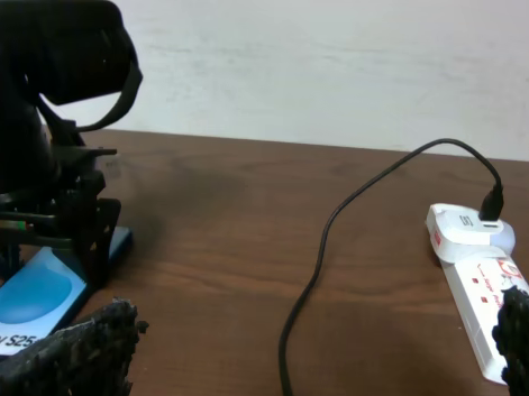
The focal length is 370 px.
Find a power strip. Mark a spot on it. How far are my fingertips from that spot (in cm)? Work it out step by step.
Where the fingertips would meet: pixel (305, 334), depth ≈ 9.5 cm
Power strip: pixel (473, 242), depth ≈ 32.0 cm
Forward = object depth − fingertip depth = 32.0 − 9.5 = 22.5 cm
Right of the fingertips ≈ 14.7 cm
Down from the fingertips ≈ 0.3 cm
Straight-line distance = √(forward² + right² + down²) = √(22.5² + 14.7² + 0.3²) = 26.9 cm
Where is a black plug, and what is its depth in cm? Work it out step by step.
Position in the image: (493, 202)
Edge pixels: (487, 220), (499, 186)
Apparent size = √((499 − 487)² + (220 − 186)²) = 36 px
True size ≈ 3.2 cm
Depth = focal length × true size ÷ apparent size = 370 × 3.2 ÷ 36 = 32.9 cm
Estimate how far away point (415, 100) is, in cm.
56.1
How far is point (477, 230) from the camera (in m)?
0.32
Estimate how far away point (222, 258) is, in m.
0.36
